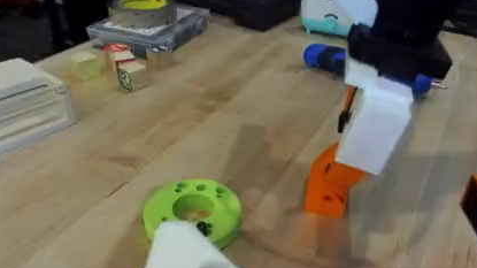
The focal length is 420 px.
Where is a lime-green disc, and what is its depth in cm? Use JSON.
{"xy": [198, 201], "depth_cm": 40.1}
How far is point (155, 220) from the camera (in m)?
0.37
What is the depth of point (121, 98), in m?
0.57
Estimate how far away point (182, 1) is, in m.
0.87
